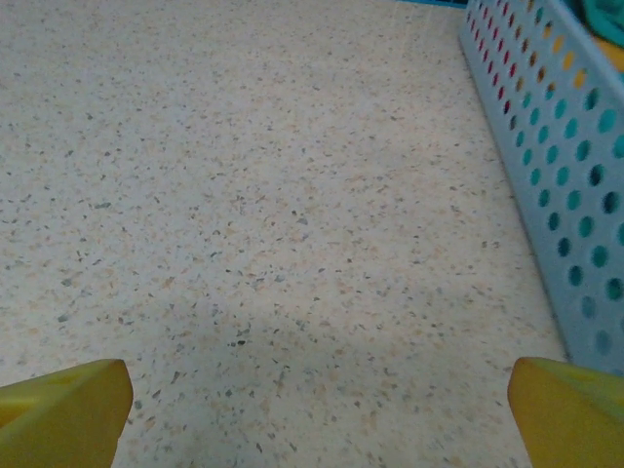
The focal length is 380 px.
Going by depth from the camera, is the surface at <408, 99> the nearer one relative to the surface at <300, 254>? Answer: No.
Is the surface at <241, 295> less than 0.1 m away from where the picture was taken? Answer: No.
Which is further off, the surface at <470, 175> or the surface at <112, 411>? Answer: The surface at <470, 175>, I'd say.
depth from camera for the surface at <52, 297> Answer: Depth: 0.161 m.
Estimate depth: the surface at <89, 340>. Answer: About 0.152 m from the camera.
What is the true 3D distance from the surface at <112, 411> to the surface at <408, 99>? Answer: Best guess: 0.252 m.
